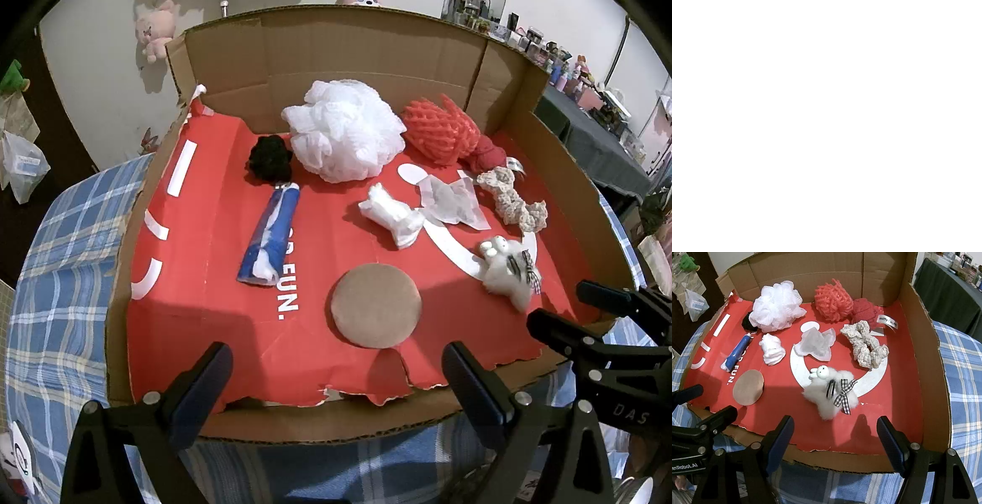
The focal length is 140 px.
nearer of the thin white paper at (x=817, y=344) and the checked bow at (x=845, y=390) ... The checked bow
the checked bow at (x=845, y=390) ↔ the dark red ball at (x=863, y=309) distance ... 12.6 cm
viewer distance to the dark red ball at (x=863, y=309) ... 18.3 cm
